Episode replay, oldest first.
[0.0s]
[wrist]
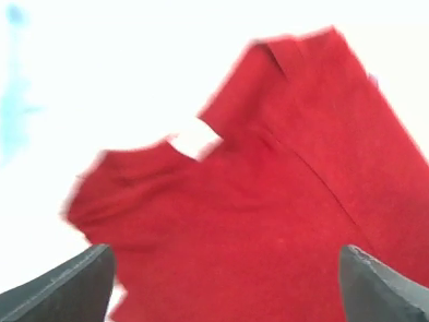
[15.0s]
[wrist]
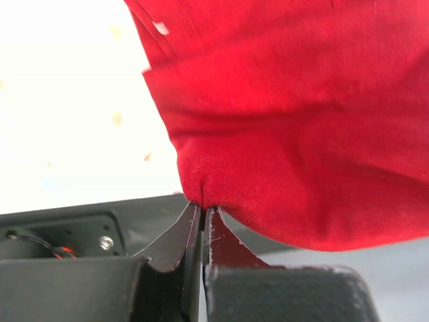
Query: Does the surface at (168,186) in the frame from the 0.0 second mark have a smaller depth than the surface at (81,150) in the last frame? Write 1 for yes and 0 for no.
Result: 0
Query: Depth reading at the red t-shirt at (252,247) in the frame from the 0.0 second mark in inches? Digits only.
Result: 12.3
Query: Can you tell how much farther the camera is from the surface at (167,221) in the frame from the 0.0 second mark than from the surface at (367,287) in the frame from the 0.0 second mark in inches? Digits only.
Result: 8.6
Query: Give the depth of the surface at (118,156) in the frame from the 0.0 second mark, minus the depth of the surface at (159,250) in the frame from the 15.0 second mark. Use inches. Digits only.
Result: 10.2
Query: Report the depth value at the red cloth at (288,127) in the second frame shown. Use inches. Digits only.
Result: 9.0
